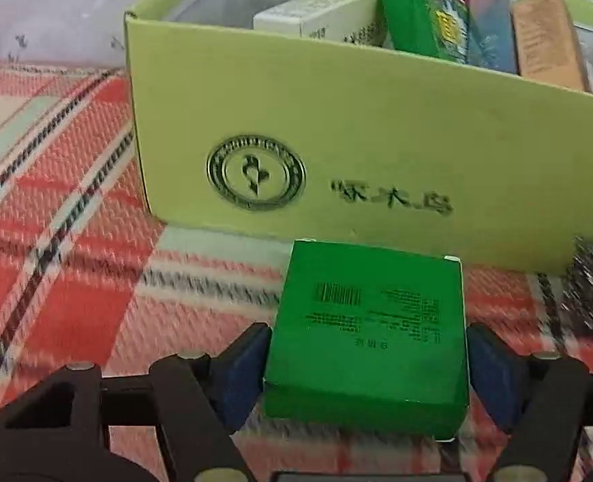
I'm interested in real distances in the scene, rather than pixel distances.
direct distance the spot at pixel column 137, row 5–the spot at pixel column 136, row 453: 14.0 centimeters
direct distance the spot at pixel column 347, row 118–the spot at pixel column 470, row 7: 11.5 centimeters
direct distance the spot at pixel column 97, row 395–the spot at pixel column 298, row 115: 10.9 centimeters
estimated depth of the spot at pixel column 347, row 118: 16.0 centimeters
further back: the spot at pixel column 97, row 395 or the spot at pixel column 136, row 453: the spot at pixel column 136, row 453
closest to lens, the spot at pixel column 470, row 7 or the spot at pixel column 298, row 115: the spot at pixel column 298, row 115
